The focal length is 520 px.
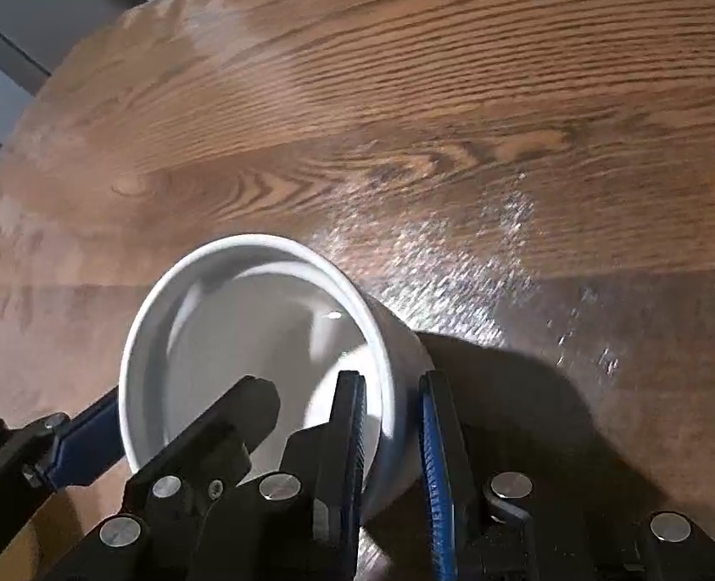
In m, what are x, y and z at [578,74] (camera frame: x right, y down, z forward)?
(0.091, -0.088, 0.188)

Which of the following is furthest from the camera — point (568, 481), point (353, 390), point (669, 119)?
point (669, 119)

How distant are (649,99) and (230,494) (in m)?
0.192

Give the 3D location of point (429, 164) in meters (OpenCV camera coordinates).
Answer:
(0.029, -0.051, 0.208)

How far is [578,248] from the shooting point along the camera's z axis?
0.166 meters

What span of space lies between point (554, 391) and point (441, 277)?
5.9 cm

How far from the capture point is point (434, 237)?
195mm

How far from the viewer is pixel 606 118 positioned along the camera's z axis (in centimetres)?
17.6

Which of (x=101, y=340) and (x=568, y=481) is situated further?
(x=101, y=340)

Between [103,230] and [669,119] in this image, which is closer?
[669,119]

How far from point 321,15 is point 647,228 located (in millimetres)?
232

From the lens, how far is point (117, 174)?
334mm

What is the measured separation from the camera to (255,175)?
258 millimetres

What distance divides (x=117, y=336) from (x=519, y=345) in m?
0.212

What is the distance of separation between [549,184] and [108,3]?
1.389 meters

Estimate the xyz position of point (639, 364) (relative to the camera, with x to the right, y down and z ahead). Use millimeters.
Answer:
(86, 24, 143)

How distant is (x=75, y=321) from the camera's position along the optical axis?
0.969 ft

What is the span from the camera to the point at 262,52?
302mm

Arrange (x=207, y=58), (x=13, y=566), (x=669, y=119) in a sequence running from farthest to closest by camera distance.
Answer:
1. (x=207, y=58)
2. (x=13, y=566)
3. (x=669, y=119)

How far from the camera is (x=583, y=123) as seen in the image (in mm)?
180

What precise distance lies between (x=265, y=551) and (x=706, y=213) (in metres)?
0.164

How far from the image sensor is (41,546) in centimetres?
24.3

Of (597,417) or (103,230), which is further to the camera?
(103,230)
